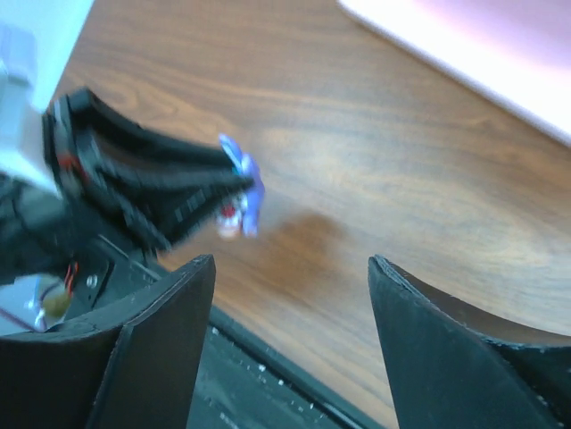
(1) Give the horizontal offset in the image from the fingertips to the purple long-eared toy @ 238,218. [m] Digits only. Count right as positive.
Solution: -0.042
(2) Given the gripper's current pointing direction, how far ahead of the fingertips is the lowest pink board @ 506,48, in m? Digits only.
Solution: 0.181
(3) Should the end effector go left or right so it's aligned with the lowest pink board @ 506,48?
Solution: right
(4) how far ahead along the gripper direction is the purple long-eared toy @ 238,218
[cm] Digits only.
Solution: 10.1
